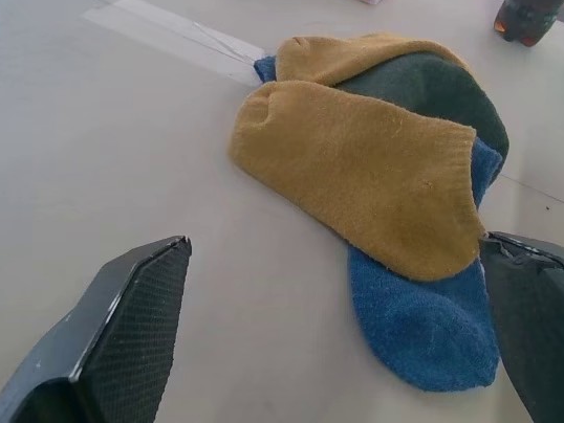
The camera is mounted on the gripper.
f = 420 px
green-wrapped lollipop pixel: Not in the image
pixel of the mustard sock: (369, 174)
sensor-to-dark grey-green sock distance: 0.256 m
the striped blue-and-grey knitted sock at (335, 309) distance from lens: Not in view
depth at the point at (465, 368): 0.185 m
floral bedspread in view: No
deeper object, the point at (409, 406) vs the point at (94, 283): The point at (409, 406)
